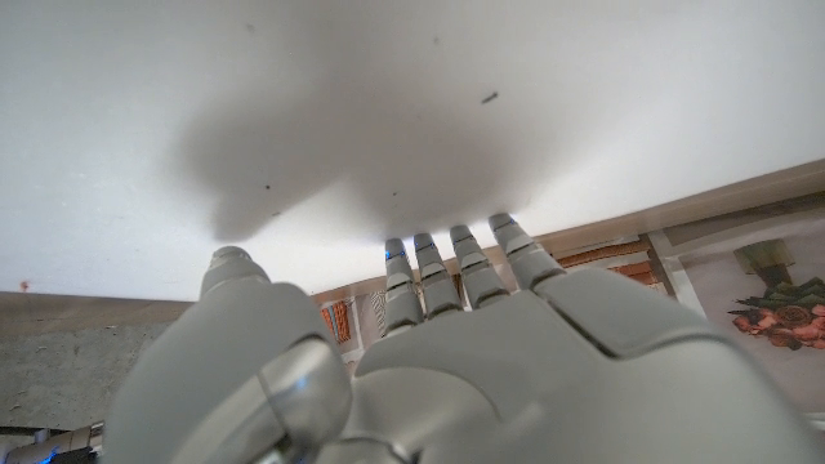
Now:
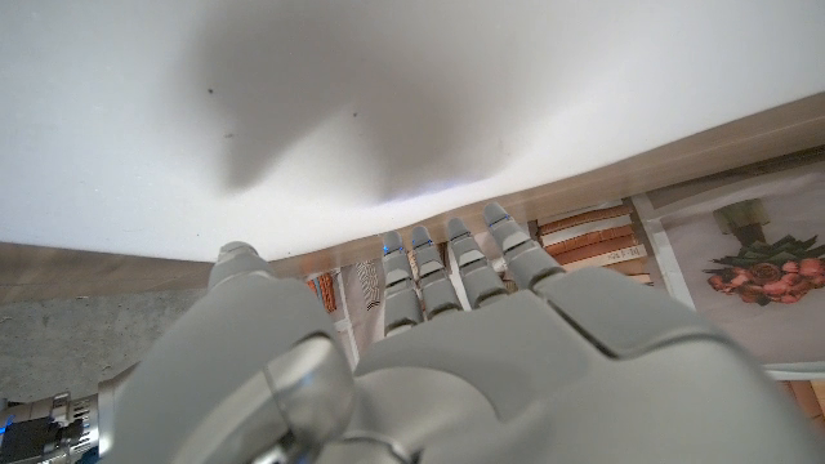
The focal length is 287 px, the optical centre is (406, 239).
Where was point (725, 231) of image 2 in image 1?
[748, 271]
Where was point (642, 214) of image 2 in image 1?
[660, 251]
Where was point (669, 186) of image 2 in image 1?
[686, 223]
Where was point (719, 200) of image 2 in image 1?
[740, 239]
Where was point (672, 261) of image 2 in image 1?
[693, 300]
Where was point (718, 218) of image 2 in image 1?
[740, 258]
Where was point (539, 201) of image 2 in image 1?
[554, 240]
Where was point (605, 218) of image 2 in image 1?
[621, 254]
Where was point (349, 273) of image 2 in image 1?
[364, 302]
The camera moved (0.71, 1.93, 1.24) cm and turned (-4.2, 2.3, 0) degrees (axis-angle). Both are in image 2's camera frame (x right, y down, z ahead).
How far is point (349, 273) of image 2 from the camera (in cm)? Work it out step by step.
In image 1: (364, 302)
Lens distortion: small
Without the rotation = (364, 302) rotated by (4.2, -2.3, 0) degrees = (353, 281)
Parallax in y = 281 - 273 = 8 px, too small to triangulate
Depth ~ 83.8 cm
